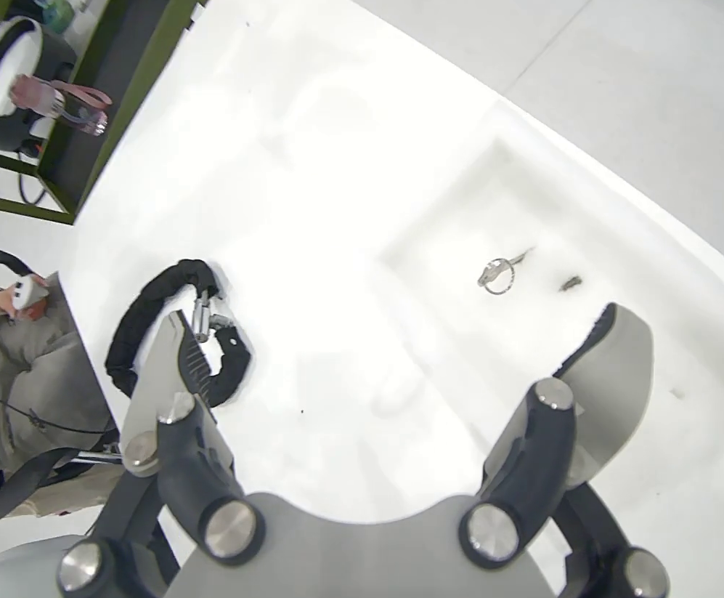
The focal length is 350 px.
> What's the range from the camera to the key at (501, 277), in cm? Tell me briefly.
Roughly 25.3 centimetres.
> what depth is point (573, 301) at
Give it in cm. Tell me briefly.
Looks like 22.9 centimetres.
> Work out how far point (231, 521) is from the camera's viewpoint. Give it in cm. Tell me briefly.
5.9 centimetres, roughly.
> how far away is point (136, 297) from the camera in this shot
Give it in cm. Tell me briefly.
Maybe 44.1 centimetres.
